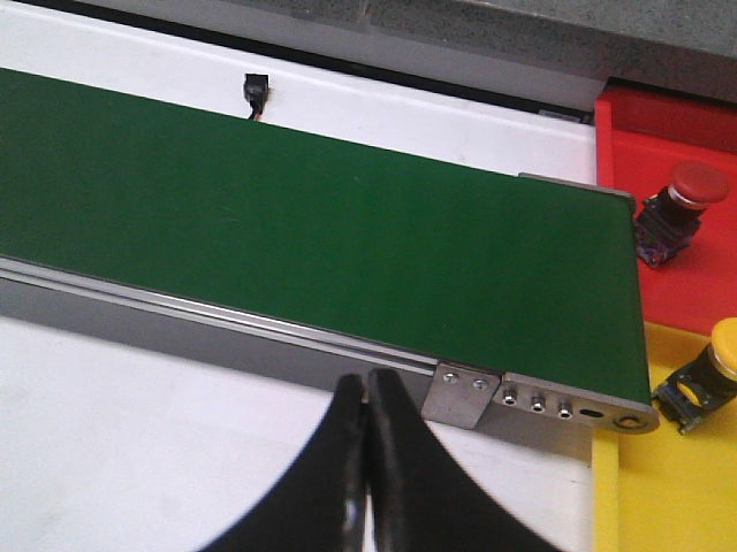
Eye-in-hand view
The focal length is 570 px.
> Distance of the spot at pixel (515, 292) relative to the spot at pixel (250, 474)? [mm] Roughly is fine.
Close to 180mm.
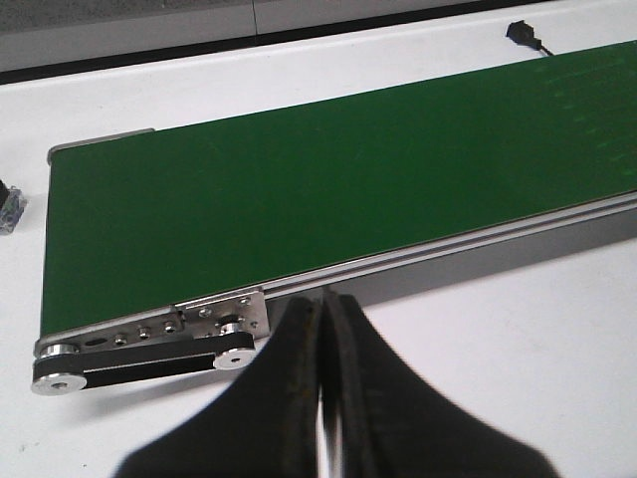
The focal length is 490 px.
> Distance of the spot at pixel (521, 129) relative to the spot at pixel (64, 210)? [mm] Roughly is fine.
Close to 335mm.
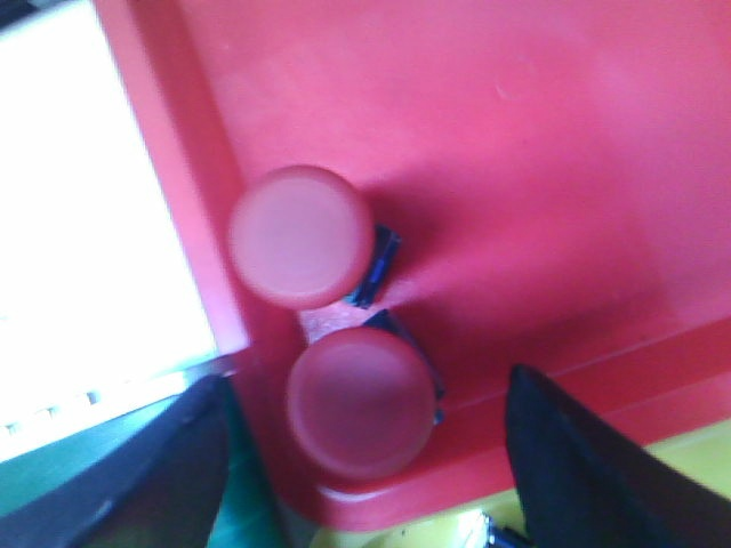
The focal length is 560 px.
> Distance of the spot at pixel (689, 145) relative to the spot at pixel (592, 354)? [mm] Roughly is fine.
Close to 83mm.
